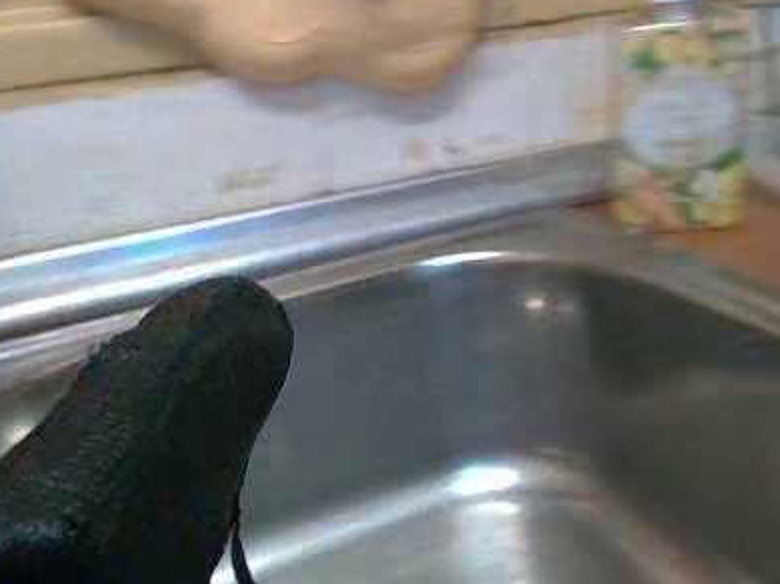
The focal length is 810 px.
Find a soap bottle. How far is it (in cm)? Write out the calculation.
Location: (683, 165)
Opposite edges: (623, 62), (745, 65)
Size in the image = √((745 - 623)² + (65 - 62)²) = 122 px
Physical size ≈ 6.7 cm
Depth = focal length · physical size / size in the image = 810 · 6.7 / 122 = 44.5 cm
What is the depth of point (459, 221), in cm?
48.9
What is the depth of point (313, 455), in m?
0.428
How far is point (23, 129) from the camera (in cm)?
41.6
